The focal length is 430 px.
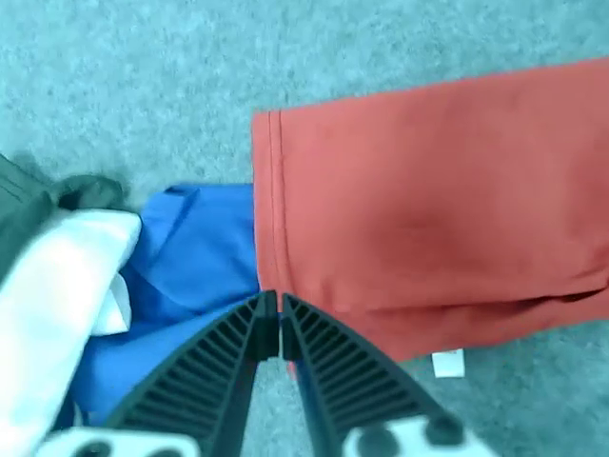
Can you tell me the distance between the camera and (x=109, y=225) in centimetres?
25.4

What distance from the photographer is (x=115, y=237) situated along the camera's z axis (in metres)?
0.248

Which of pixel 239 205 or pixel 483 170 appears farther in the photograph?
pixel 239 205

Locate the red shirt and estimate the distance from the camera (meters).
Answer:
(428, 200), 0.241 meters

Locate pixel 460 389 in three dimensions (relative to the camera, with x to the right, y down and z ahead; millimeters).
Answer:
(80, 82, 221)

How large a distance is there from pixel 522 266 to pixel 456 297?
3.7 cm

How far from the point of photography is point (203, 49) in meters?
0.311

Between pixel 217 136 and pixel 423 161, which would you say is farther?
pixel 217 136

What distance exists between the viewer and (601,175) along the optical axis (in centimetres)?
22.6

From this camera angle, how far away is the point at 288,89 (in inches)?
11.38

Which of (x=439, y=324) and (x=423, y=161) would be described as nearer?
(x=439, y=324)

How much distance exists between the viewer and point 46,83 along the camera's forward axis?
331 millimetres

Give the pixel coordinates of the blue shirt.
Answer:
[191, 276]

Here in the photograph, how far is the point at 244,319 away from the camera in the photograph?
116mm

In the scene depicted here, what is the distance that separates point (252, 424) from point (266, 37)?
251 mm

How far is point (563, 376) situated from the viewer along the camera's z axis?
214mm

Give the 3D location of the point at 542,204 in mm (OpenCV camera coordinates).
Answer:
(127, -13, 227)

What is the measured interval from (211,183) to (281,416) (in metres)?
0.148

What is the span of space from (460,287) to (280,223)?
0.103 m

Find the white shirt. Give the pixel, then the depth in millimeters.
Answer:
(57,287), 223 millimeters
